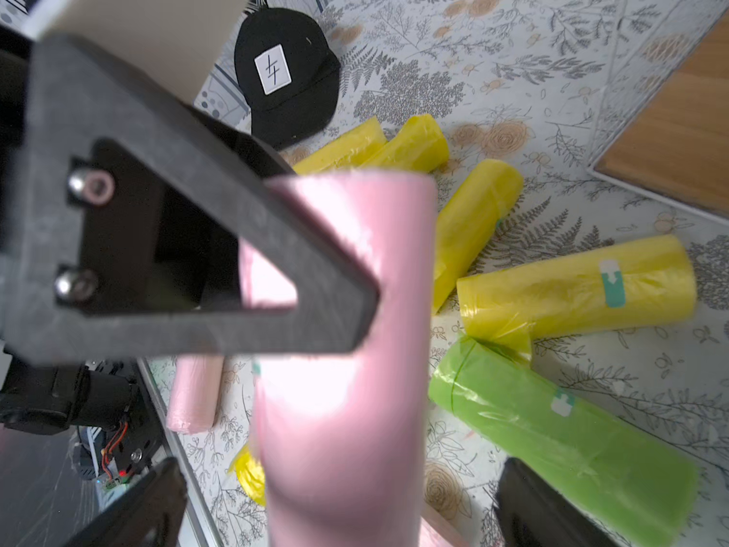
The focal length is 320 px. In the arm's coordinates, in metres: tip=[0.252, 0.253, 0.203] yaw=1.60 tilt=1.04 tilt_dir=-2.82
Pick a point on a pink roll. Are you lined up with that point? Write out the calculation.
Pink roll: pixel (343, 402)
Going straight down, the gripper lands at: (342, 475)
Error right in the image ≈ 0.014 m
Error up in the image ≈ 0.014 m
Image right, in the arm's axes = (cos(yaw), sin(yaw)) = (cos(1.60), sin(1.60)) = (-0.029, 1.000)
Image up, in the arm's axes = (-sin(yaw), cos(yaw)) = (-1.000, -0.029)
Move = error right * image right + error up * image up = 0.014 * (-0.029, 1.000) + 0.014 * (-1.000, -0.029) = (-0.014, 0.014) m
New position = tip + move = (0.252, 0.253) + (-0.014, 0.014) = (0.238, 0.267) m
Length of the move = sqrt((-0.014)^2 + 0.014^2) = 0.01980 m
Lined up (within 0.02 m)? 0.01980 < 0.02, so yes
